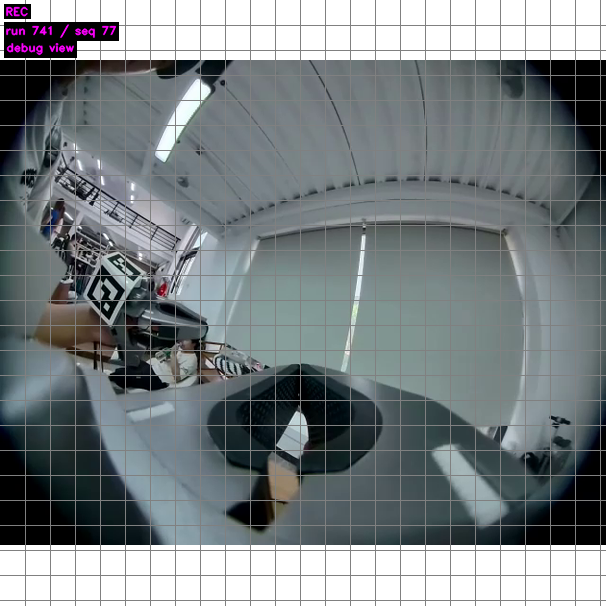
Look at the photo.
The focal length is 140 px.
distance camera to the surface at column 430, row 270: 1.05 m
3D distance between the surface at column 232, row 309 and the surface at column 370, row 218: 2.27 m
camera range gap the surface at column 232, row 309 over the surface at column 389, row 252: 0.82 m
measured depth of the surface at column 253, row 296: 1.97 m
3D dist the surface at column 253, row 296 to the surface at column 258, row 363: 0.91 m
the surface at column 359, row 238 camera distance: 1.49 m
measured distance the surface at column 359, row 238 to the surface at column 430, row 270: 0.81 m
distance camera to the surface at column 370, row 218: 1.42 m
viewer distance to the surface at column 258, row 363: 1.60 m
